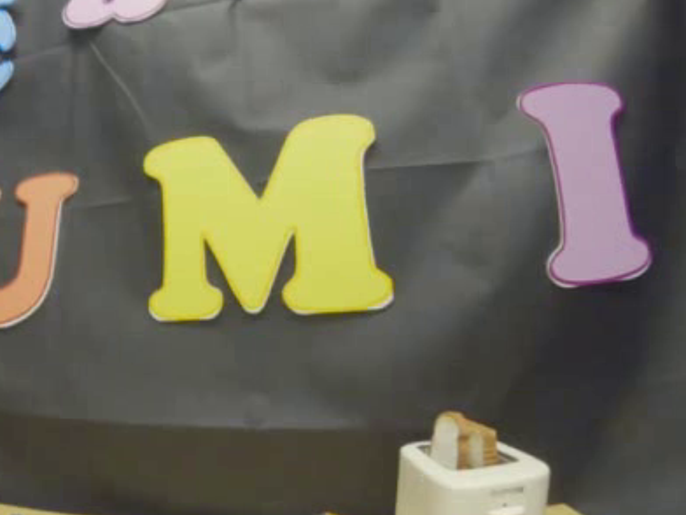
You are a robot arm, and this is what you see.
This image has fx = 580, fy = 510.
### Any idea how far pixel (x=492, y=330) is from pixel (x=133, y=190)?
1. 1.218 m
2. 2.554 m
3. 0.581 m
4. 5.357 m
3

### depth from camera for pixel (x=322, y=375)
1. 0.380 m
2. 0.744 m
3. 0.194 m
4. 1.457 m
2

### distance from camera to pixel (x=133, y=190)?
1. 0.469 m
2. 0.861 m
2

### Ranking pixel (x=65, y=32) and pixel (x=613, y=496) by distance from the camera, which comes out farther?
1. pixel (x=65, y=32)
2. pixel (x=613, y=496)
1

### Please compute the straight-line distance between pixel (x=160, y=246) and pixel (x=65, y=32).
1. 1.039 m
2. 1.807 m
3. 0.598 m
3

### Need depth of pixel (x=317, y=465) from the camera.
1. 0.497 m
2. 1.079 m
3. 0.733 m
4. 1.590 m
3

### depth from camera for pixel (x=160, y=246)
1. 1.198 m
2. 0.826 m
2

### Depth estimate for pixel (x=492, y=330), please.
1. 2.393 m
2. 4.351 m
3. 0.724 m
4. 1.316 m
3

